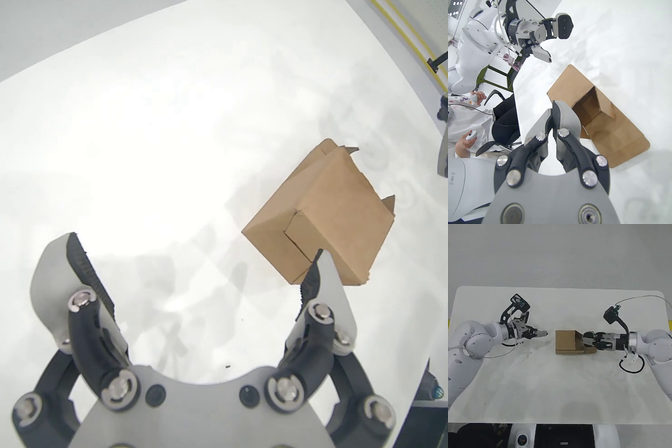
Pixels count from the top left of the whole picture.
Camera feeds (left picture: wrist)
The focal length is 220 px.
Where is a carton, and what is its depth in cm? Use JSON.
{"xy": [327, 222], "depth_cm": 15.5}
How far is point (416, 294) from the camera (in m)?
0.312
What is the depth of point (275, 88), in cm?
27.1
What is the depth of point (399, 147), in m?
0.349
